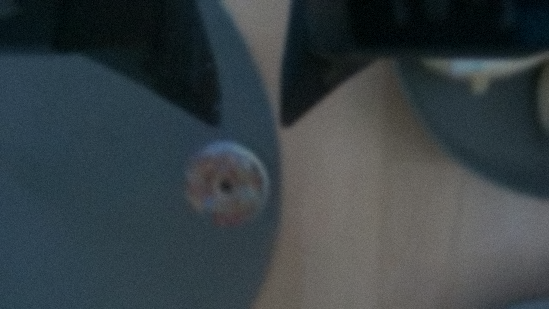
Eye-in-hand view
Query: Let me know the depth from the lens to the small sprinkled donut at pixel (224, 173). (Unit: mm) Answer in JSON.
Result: {"answer_mm": 169}
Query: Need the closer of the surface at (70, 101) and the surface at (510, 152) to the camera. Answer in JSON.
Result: {"answer": "surface at (510, 152)"}
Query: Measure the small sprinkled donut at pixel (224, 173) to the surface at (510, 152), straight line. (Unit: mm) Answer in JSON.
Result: {"answer_mm": 154}
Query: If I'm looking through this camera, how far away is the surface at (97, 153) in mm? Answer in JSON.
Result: {"answer_mm": 180}
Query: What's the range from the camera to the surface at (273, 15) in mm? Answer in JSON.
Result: {"answer_mm": 157}
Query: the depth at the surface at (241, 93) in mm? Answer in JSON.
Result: {"answer_mm": 164}
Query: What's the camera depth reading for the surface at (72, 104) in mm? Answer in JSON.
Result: {"answer_mm": 178}
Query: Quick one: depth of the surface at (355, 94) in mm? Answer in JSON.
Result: {"answer_mm": 158}
